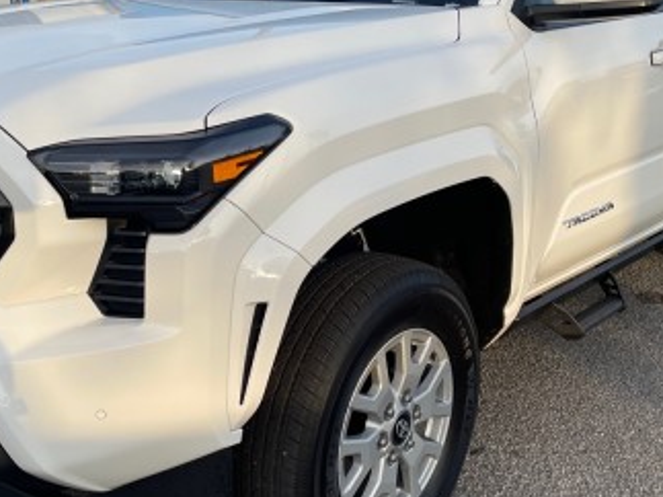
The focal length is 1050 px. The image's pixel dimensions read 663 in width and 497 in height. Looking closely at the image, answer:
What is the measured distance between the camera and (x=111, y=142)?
7.09ft

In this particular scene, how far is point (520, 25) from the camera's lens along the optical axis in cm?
318

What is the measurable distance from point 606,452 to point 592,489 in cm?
30

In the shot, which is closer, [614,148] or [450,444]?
[450,444]

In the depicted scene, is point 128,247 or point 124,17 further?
point 124,17

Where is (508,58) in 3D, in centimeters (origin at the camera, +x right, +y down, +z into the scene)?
(52, -56, 309)

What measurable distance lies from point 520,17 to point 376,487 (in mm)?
1458

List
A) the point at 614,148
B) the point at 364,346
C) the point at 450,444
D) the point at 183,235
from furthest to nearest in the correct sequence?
the point at 614,148 → the point at 450,444 → the point at 364,346 → the point at 183,235

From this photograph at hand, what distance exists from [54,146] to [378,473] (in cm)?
126

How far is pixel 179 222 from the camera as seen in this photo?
7.08 feet

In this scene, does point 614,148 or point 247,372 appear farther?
point 614,148

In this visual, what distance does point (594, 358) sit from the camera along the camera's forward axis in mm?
4545

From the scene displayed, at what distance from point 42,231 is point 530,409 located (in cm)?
240

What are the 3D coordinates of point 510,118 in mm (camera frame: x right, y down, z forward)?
(517, -379, 3059)

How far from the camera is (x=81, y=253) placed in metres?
2.18

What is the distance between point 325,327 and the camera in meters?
2.50

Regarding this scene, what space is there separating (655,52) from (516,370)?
1.40 m

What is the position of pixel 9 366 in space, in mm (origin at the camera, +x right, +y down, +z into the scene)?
(-659, 241, 2131)

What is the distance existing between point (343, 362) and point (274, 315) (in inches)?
10.7

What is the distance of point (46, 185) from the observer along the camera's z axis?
2.12 metres

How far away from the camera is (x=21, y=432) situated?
2.15 m

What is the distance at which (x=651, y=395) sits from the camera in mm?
4178

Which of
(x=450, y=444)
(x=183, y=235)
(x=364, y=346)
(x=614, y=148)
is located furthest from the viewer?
(x=614, y=148)
